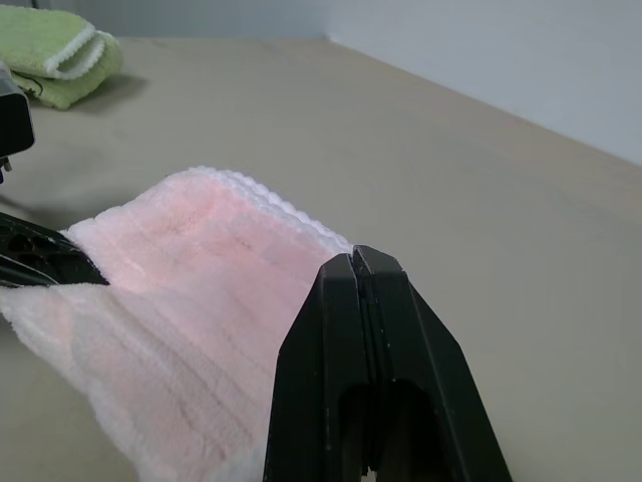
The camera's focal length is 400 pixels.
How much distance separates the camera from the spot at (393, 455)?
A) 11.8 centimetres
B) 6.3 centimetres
B
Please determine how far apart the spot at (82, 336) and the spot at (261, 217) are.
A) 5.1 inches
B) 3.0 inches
B
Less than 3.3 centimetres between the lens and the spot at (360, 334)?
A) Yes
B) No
B
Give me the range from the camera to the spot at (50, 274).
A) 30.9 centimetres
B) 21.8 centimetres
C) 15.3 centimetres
C
